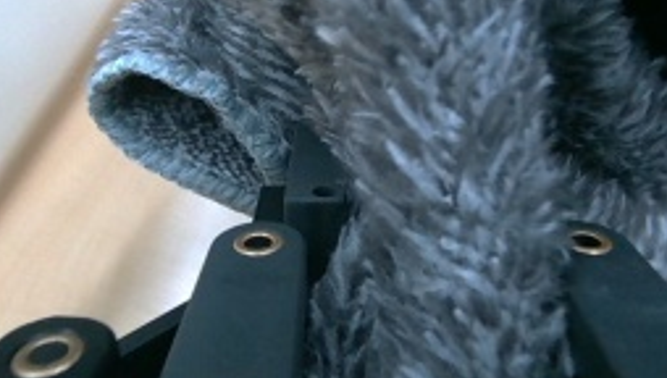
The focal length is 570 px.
viewer distance to the spot at pixel (500, 274) (cm): 6.7
closest between the spot at pixel (245, 80) and the spot at pixel (539, 119): spot at pixel (539, 119)
farther from camera (the spot at pixel (610, 284) vs the spot at pixel (43, 132)): spot at pixel (43, 132)
true distance the spot at pixel (43, 132) to the spot at pixel (610, 284) (cm): 21.7
the fuzzy cloth near (452, 250) z-depth (cm): 6.8
farther one between the spot at pixel (17, 64) and the spot at pixel (631, 203): spot at pixel (17, 64)
